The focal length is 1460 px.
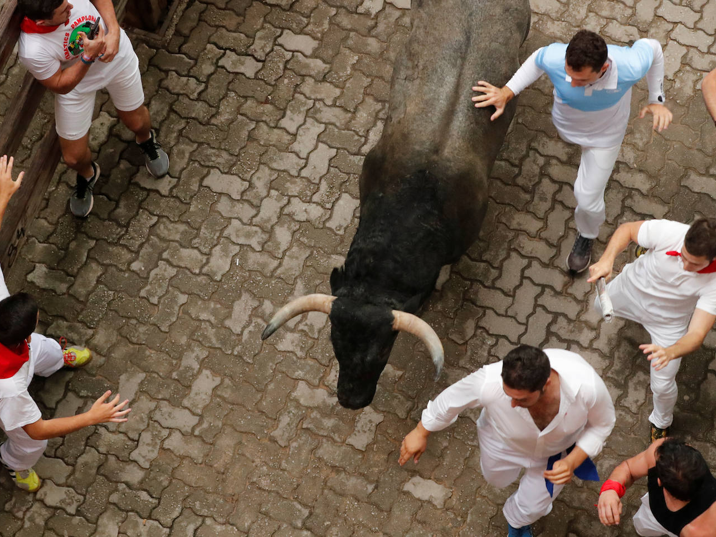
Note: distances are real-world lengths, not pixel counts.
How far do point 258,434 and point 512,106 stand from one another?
353 centimetres

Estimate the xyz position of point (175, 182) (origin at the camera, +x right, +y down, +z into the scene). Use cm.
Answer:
(-175, -83, 1401)

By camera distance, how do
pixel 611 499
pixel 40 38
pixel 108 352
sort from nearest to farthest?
pixel 611 499 < pixel 40 38 < pixel 108 352

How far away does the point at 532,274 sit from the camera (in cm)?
1309

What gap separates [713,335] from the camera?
1258 centimetres

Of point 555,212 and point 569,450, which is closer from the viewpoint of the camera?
point 569,450

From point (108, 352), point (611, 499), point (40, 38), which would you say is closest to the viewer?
point (611, 499)

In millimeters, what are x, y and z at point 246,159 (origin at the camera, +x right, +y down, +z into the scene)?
(-1077, -1058, 14084)

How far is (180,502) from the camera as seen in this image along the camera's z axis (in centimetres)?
1189

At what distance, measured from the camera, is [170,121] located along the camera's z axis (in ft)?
47.3

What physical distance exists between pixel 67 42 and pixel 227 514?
396 centimetres

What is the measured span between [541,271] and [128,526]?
4.28 m

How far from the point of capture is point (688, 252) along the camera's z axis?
9.44 meters

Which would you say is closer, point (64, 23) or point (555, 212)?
point (64, 23)

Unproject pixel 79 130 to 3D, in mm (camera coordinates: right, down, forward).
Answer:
(-2341, -1159, 12255)

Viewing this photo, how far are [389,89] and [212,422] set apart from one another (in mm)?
3870

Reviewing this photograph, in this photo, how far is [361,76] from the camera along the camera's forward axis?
14.6 meters

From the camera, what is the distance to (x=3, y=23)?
36.1ft

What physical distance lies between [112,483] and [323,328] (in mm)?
2267

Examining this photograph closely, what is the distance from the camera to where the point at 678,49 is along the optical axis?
1442 centimetres

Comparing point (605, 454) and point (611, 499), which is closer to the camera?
point (611, 499)

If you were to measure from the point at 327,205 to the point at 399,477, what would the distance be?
9.69ft

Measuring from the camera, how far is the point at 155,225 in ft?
44.9
